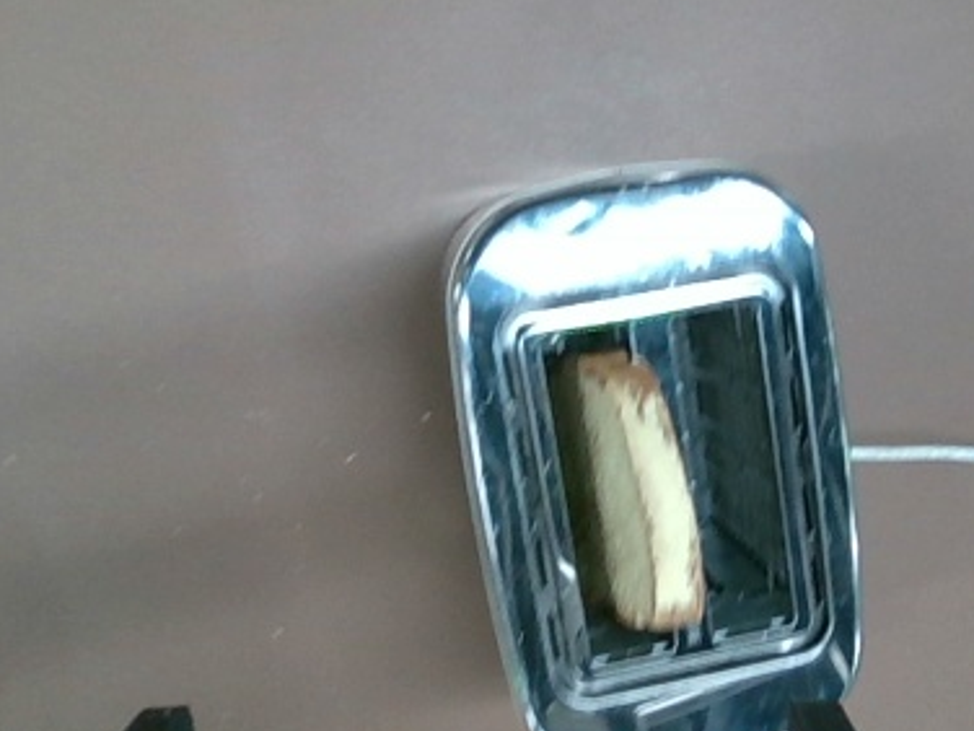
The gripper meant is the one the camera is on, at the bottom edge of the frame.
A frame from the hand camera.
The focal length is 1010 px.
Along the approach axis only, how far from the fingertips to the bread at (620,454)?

20.6cm

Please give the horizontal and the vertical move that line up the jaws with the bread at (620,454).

right by 3.5cm / up by 0.0cm

